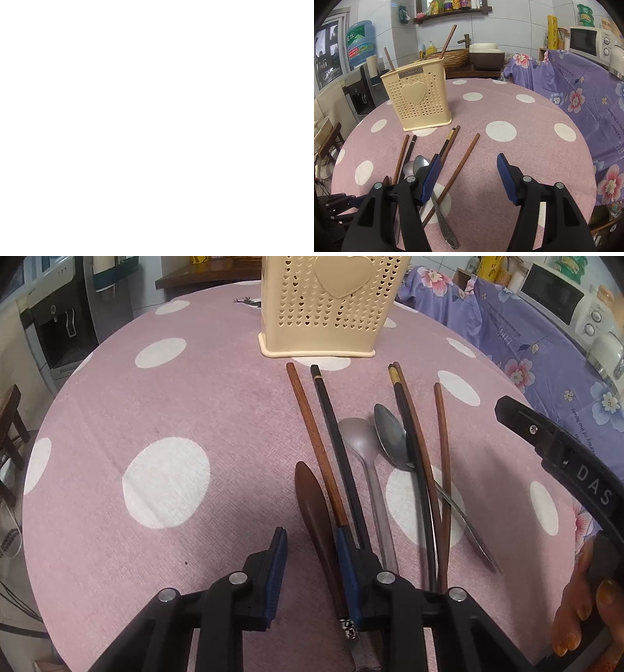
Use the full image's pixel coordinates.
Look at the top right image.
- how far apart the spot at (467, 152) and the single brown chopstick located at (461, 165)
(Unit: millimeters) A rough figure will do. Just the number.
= 29
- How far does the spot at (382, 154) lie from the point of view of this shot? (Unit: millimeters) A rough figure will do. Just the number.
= 218
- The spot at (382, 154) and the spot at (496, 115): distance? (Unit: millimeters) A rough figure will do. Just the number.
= 303
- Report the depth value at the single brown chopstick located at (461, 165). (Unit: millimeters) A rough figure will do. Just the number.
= 193
